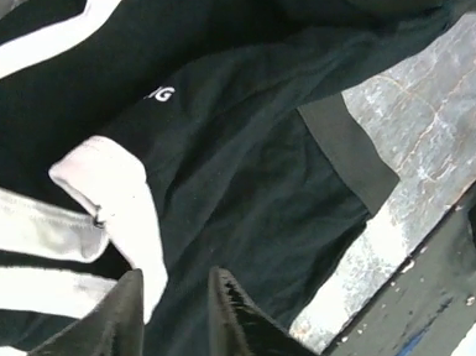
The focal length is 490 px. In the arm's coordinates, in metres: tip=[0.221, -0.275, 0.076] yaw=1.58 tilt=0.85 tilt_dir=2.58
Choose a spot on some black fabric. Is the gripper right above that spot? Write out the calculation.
Black fabric: at (228, 21)
Where the gripper would land: (140, 263)
Offset right in the image ≈ 0.056 m
Offset up in the image ≈ 0.088 m
Image right, in the arm's axes = (cos(yaw), sin(yaw)) = (cos(1.58), sin(1.58)) = (-0.009, 1.000)
Image up, in the arm's axes = (-sin(yaw), cos(yaw)) = (-1.000, -0.009)
Move = offset right * image right + offset up * image up = 0.056 * (-0.009, 1.000) + 0.088 * (-1.000, -0.009) = (-0.089, 0.055) m
New position = tip + move = (0.221, -0.275) + (-0.089, 0.055) = (0.132, -0.220) m
Length of the move = sqrt((-0.089)^2 + 0.055^2) = 0.105 m
Lined up (within 0.02 m)? 0.105 >= 0.02, so no
